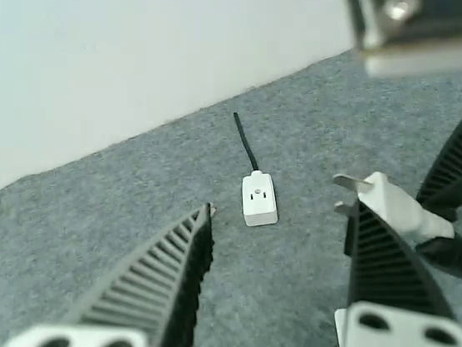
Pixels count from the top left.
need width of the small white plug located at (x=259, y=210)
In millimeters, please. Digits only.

29

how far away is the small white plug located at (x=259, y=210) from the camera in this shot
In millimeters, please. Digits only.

333

